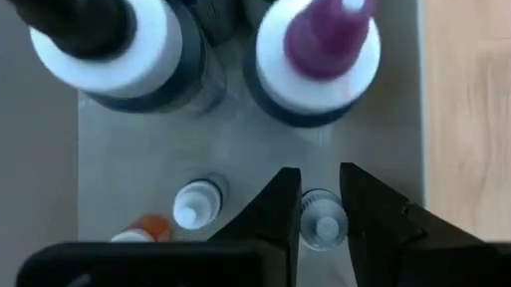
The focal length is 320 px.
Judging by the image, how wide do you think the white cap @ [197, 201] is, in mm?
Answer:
approx. 19 millimeters
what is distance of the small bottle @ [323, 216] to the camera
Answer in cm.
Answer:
approx. 9.1 centimeters
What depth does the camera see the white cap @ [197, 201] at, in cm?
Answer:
approx. 13.0 centimeters
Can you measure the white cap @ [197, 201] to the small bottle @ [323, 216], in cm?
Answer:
approx. 6.1 centimeters
